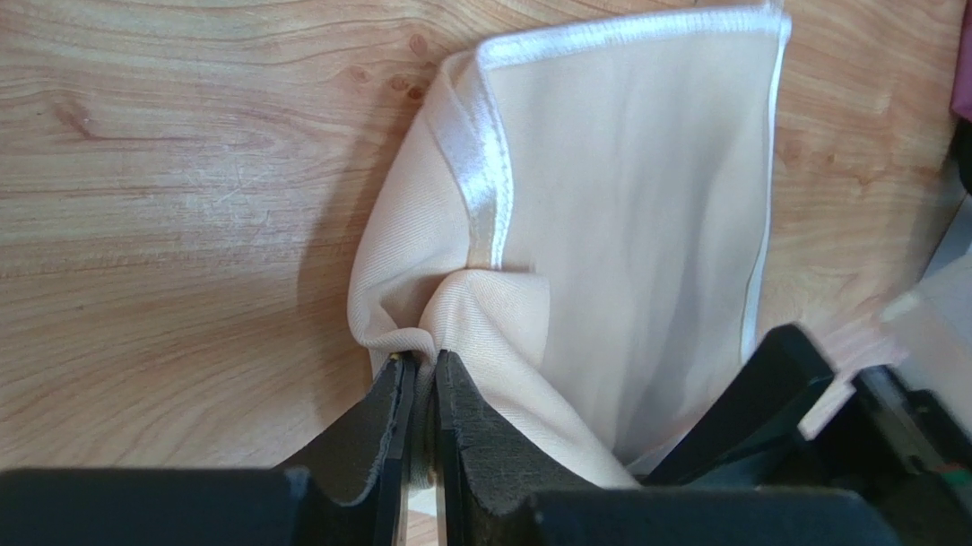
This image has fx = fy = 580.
What is the distance that the fingertips are from the cloth at (560, 256) (cm)? Answer: 7.1 cm
